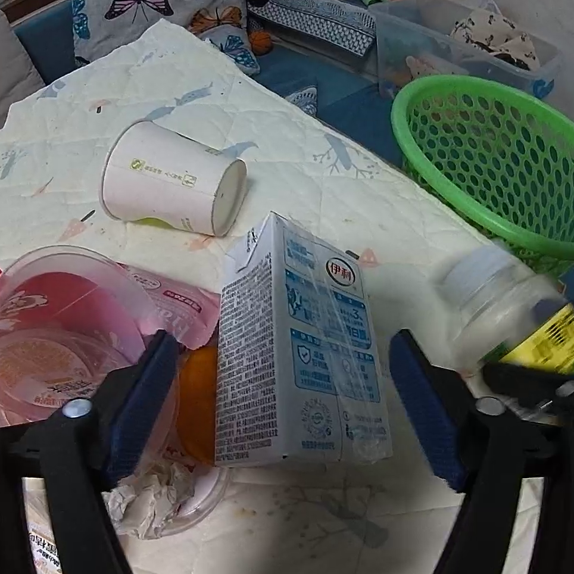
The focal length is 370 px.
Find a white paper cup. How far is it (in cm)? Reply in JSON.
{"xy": [174, 187], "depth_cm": 21.7}
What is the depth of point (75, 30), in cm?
88.0
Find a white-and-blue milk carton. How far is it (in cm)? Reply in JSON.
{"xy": [302, 353], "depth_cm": 13.2}
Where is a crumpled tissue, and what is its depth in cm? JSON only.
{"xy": [150, 497], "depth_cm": 11.2}
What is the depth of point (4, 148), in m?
0.363
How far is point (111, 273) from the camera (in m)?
0.146
